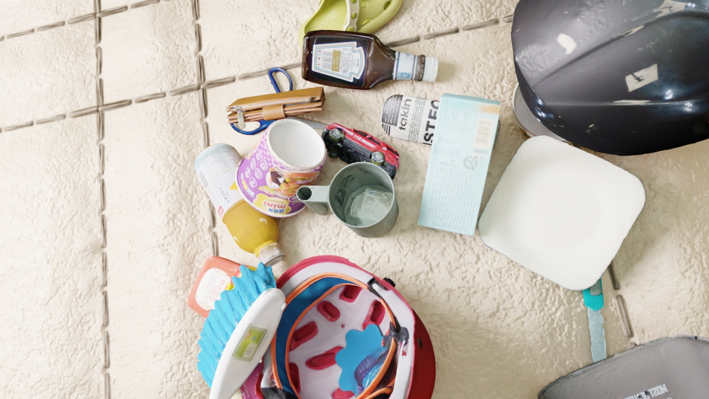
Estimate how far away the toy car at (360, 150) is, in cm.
71.7
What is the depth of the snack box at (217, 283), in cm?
68.8
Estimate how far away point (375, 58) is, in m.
0.71
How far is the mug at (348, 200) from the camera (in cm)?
67.5
